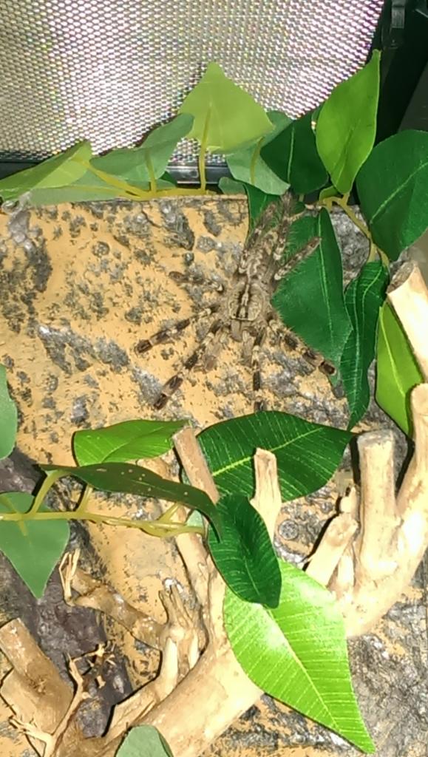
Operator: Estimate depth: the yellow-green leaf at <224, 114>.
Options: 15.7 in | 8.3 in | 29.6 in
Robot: 29.6 in
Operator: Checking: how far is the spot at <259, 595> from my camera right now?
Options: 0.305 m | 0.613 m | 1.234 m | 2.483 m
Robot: 0.613 m
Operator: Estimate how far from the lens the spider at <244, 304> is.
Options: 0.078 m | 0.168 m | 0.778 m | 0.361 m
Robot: 0.778 m
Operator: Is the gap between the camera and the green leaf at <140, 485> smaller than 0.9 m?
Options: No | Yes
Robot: Yes
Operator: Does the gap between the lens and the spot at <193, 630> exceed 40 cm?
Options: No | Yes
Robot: Yes
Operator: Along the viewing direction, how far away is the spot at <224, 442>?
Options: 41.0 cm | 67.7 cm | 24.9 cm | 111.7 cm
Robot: 67.7 cm
